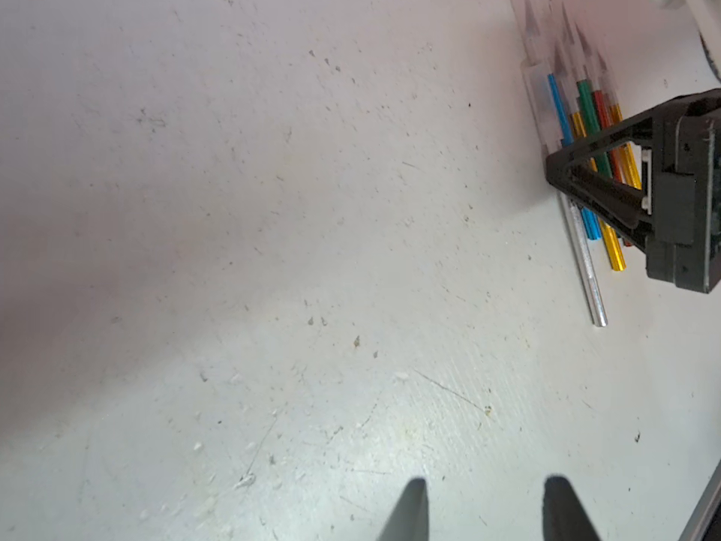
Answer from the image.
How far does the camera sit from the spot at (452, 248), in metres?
0.228 m
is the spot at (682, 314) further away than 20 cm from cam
Yep
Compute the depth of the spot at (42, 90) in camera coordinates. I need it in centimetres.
16.7 cm
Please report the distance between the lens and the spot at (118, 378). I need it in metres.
0.172 m
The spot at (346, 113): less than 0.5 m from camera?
Yep
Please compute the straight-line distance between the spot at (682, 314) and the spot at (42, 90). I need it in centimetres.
35.2 cm
